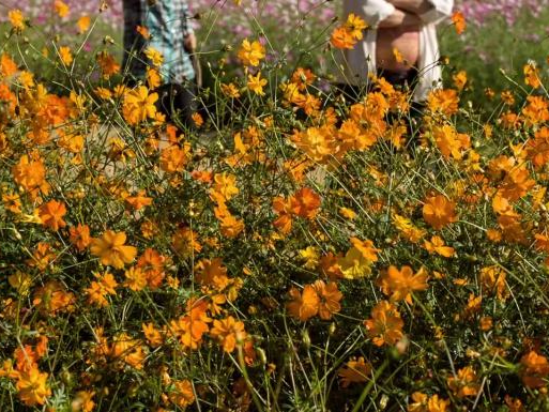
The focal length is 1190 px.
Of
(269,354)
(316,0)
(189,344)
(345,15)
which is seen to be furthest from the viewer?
(316,0)

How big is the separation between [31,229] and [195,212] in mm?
338

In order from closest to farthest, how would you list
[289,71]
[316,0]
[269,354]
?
[269,354], [289,71], [316,0]

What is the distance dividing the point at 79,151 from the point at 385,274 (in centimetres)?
104

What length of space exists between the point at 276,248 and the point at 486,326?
0.65 meters

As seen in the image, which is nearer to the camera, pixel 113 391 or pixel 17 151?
pixel 113 391

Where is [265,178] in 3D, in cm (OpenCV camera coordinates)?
(-2, -6, 267)

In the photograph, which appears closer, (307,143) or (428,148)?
(307,143)

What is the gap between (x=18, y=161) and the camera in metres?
2.68

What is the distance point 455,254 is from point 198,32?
8363mm

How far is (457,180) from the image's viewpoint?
8.40ft

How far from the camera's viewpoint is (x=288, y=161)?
8.66 feet

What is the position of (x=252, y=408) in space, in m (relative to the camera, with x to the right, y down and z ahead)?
(-0.04, 0.38, 2.22)

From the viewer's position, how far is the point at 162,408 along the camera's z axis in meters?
2.06

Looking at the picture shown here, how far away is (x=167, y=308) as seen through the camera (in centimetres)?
216

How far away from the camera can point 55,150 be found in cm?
280

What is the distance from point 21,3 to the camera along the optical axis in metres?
12.9

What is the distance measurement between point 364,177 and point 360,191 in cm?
3

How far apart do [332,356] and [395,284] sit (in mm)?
393

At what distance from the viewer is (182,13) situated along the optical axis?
5.88 m

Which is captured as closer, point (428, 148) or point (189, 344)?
point (189, 344)

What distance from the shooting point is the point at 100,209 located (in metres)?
2.66

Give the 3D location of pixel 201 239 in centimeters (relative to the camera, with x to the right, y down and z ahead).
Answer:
(-15, 7, 244)
